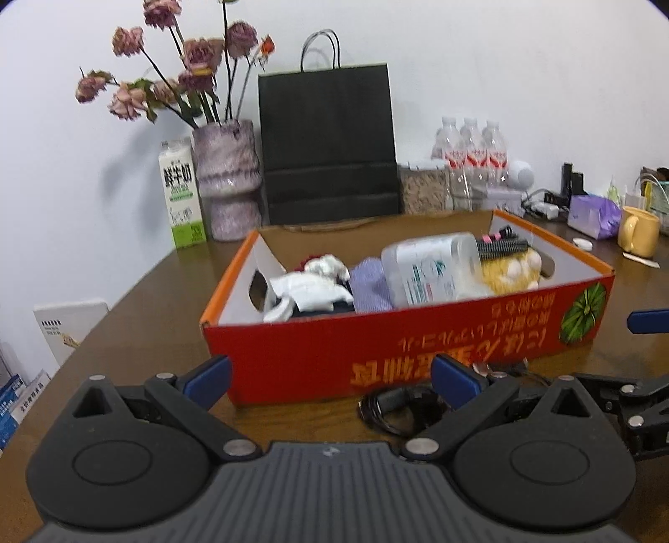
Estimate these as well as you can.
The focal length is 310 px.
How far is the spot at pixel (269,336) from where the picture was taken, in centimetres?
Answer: 17.9 cm.
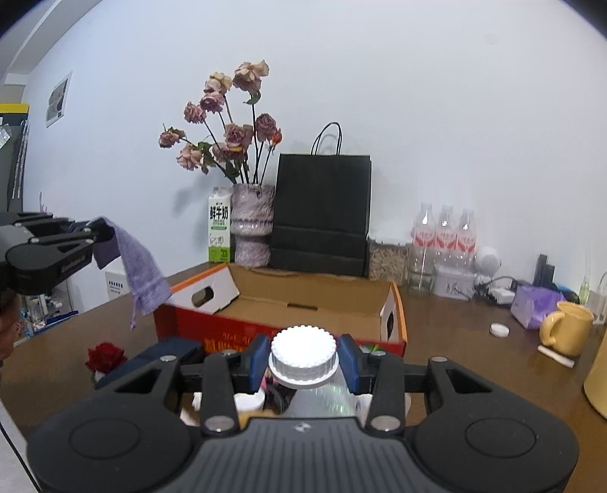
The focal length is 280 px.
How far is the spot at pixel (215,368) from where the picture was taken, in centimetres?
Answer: 8.4 cm.
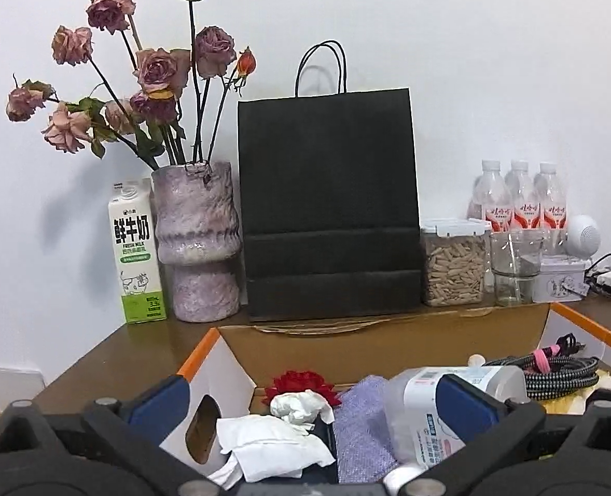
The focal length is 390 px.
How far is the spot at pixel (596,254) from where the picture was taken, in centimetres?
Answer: 64.4 cm.
